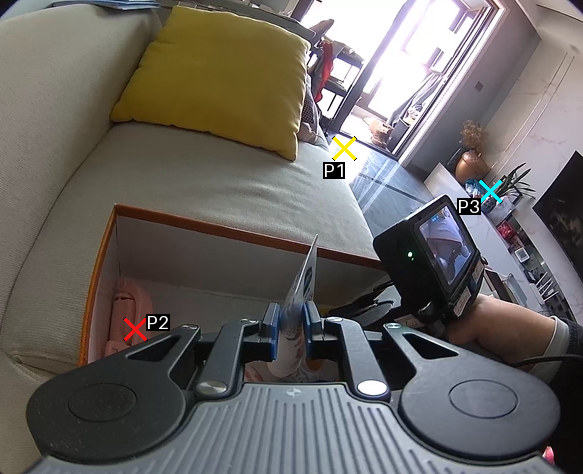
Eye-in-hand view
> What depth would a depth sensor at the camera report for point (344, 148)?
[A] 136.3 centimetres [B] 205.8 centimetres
B
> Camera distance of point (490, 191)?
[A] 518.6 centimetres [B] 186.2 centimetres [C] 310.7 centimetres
B
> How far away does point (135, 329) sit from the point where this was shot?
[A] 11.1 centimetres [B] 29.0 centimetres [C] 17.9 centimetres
C
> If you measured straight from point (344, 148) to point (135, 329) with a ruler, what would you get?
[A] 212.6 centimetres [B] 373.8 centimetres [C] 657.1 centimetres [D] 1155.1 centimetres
A
